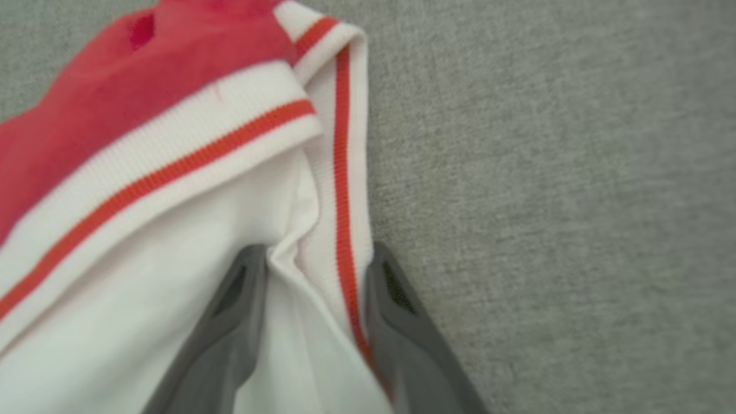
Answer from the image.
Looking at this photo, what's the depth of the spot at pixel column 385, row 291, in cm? 8.6 cm
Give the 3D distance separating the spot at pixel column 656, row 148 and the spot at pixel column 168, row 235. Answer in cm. 10.5 cm
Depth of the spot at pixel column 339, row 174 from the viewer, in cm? 10.1 cm
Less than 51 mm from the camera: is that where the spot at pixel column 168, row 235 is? nope
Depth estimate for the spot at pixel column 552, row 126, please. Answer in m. 0.099 m
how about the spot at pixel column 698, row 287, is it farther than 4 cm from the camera yep
